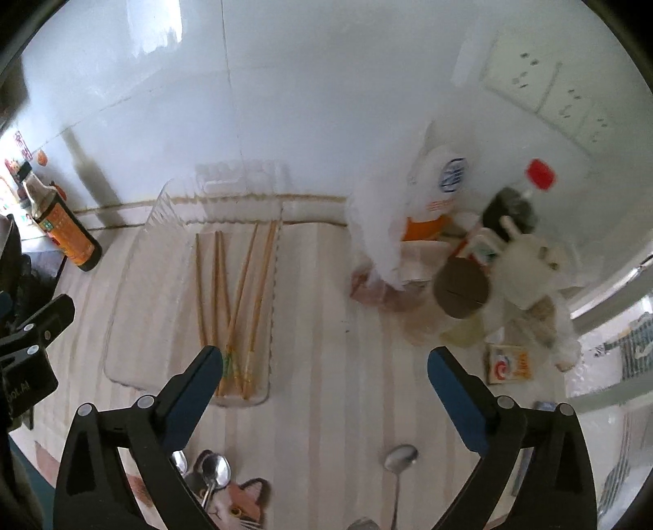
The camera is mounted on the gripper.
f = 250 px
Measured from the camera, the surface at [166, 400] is 6.5 centimeters away.
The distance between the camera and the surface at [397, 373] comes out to 27.1 centimeters.
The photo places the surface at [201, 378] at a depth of 8.3 centimeters.
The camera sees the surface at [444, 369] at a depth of 8.8 centimeters.
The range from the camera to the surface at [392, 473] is 21.2 centimeters.
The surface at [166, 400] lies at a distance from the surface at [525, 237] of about 26.7 centimeters.
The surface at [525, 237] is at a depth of 17.1 centimeters.
